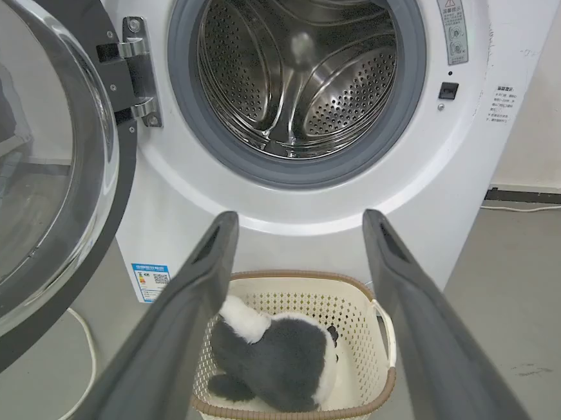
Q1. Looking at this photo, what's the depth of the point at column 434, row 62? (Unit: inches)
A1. Estimated at 15 inches.

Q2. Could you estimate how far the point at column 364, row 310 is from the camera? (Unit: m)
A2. Maybe 0.54 metres.

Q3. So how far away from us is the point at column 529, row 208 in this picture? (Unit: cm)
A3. The depth is 101 centimetres.

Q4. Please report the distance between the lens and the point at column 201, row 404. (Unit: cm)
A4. Around 39 centimetres.

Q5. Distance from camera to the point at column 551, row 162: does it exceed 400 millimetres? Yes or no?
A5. Yes

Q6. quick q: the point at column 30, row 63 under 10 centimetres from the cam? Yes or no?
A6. No

